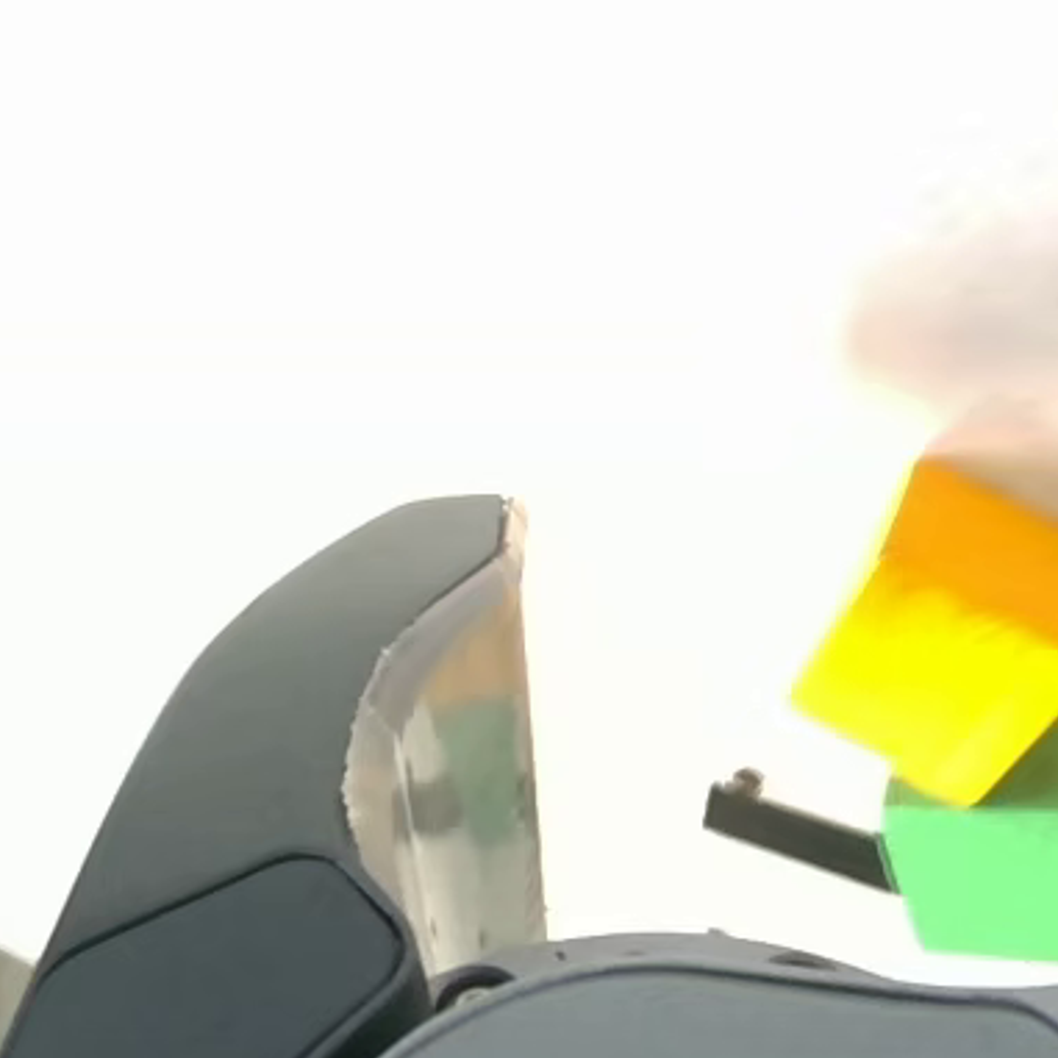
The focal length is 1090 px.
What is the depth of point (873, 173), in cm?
18.6
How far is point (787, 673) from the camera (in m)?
0.252
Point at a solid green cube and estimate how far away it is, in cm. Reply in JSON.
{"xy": [1014, 876], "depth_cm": 20.5}
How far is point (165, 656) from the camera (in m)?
0.362
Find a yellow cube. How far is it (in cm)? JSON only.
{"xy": [964, 645], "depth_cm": 18.1}
